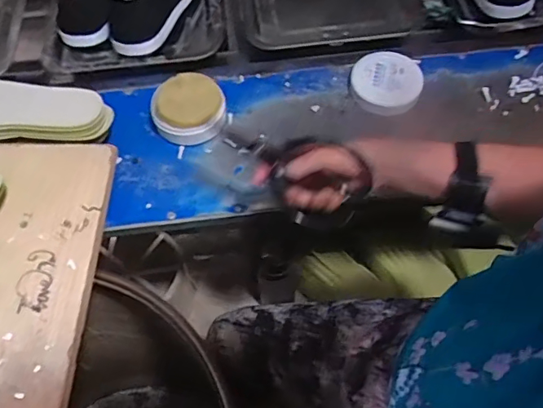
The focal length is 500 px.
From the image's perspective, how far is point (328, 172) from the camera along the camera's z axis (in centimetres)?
50.7

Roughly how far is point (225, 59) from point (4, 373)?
0.532 meters

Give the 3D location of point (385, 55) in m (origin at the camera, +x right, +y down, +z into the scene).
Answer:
(0.170, -0.223, 0.753)

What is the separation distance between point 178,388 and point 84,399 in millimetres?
192

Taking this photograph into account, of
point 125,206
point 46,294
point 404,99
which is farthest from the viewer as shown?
point 404,99

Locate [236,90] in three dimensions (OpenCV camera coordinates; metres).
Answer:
(-0.054, -0.172, 0.766)

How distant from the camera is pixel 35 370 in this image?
1.665ft

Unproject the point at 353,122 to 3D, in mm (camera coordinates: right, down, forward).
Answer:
(121, -119, 741)

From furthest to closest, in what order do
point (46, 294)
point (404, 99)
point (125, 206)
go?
point (404, 99), point (125, 206), point (46, 294)

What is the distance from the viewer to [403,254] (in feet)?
3.851

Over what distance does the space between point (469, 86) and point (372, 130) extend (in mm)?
161

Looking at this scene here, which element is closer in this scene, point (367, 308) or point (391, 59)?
point (367, 308)

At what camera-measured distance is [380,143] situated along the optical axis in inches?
20.09

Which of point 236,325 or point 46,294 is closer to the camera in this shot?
point 46,294

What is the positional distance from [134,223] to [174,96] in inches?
7.80

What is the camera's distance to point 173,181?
687mm

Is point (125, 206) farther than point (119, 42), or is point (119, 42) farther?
point (119, 42)

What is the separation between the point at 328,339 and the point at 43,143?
0.439 metres

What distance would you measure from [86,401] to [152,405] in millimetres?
136

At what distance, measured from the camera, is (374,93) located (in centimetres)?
73.3

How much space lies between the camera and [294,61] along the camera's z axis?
76.3 cm

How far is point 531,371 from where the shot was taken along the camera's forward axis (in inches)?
10.65

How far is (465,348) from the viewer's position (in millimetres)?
327
